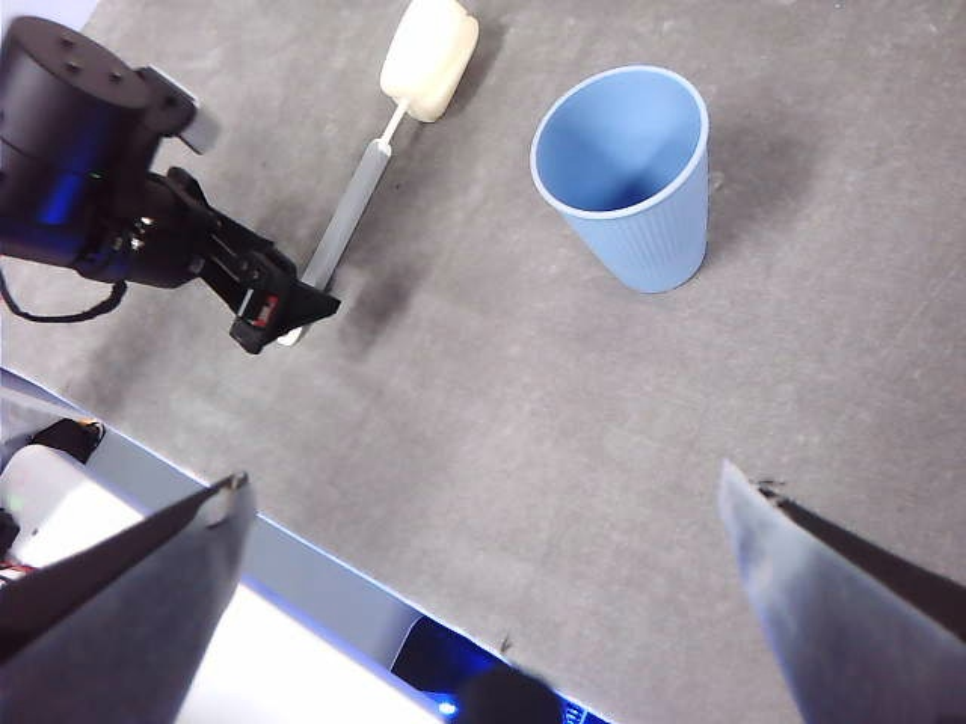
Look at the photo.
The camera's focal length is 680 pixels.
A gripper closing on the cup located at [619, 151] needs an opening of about 3.1 inches.
